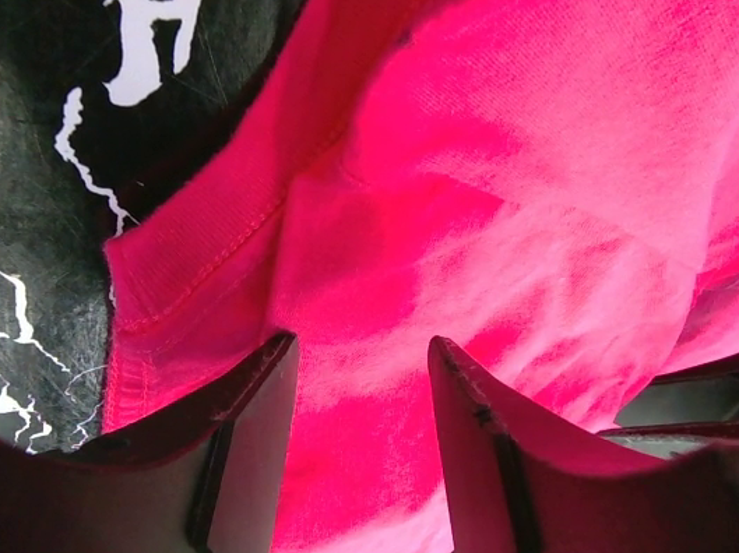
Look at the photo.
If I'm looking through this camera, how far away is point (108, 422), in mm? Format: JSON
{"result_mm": 139}
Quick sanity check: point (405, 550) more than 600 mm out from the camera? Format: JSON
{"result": false}
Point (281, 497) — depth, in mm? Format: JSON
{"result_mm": 174}
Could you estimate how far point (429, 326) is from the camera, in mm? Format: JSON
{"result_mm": 160}
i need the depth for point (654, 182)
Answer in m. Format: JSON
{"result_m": 0.149}
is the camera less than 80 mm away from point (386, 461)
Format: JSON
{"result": false}
